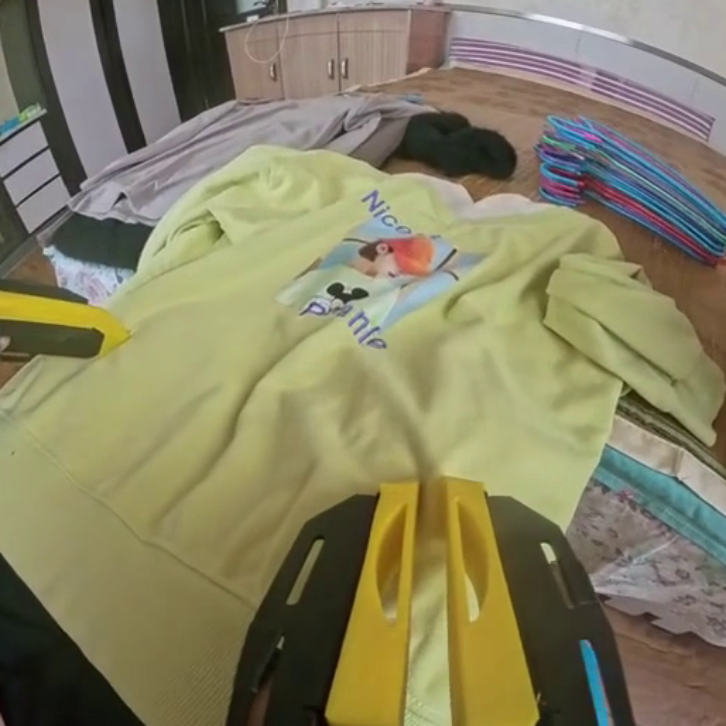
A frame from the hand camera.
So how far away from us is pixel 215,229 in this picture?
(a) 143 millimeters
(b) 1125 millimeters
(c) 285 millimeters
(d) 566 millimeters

(d) 566 millimeters

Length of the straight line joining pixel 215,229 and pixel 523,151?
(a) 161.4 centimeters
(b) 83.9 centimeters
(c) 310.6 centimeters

(b) 83.9 centimeters

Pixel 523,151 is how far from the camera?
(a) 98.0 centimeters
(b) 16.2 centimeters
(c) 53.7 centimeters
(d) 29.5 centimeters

(a) 98.0 centimeters

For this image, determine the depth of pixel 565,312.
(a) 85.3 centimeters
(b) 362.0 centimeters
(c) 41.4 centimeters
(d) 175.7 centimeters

(c) 41.4 centimeters

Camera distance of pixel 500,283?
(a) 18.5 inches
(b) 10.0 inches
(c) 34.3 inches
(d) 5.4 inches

(a) 18.5 inches

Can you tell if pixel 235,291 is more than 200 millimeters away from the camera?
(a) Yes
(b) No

(a) Yes

